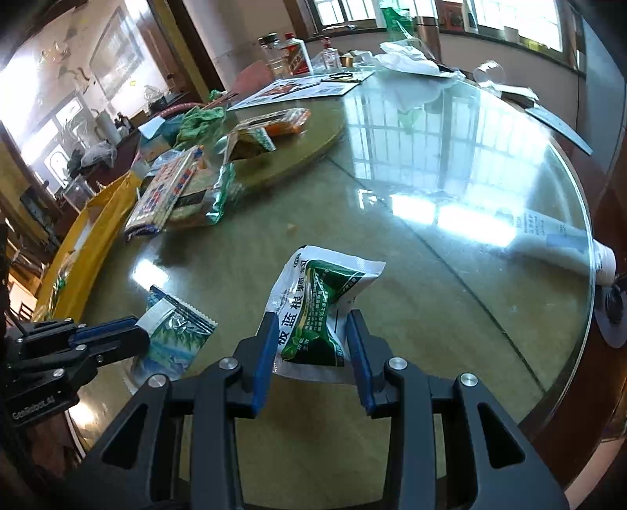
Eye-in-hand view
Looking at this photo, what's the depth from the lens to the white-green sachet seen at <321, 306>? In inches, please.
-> 5 inches
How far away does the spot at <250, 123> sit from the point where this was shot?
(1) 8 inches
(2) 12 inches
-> (2) 12 inches
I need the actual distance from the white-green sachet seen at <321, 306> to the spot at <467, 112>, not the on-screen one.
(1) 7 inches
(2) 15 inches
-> (2) 15 inches
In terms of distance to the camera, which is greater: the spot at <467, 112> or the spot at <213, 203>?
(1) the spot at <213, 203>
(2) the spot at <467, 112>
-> (2) the spot at <467, 112>
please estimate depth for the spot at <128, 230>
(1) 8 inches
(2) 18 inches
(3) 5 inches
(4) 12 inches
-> (1) 8 inches
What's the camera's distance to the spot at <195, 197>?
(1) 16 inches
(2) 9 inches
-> (2) 9 inches
